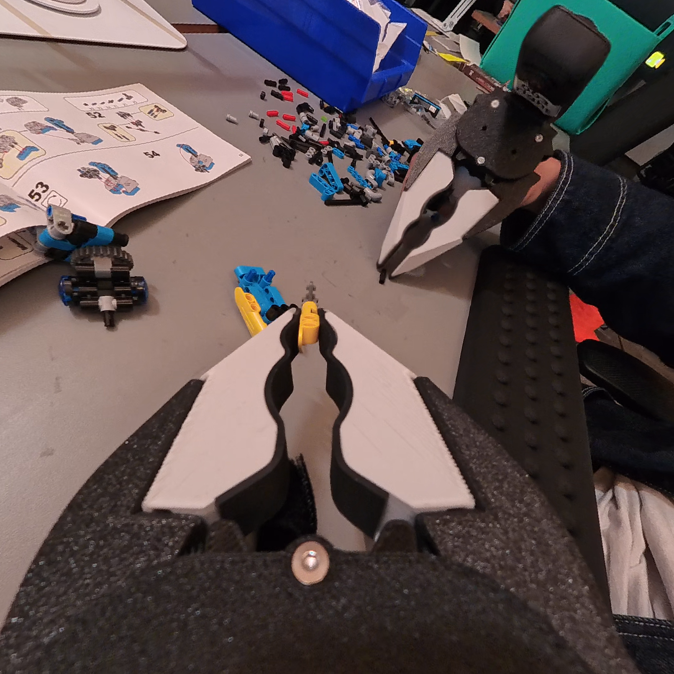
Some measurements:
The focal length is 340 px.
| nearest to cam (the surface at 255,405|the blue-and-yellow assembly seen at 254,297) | the surface at 255,405 |
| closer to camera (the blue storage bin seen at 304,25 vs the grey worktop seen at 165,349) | the grey worktop |
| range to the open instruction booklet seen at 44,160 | 199 millimeters |
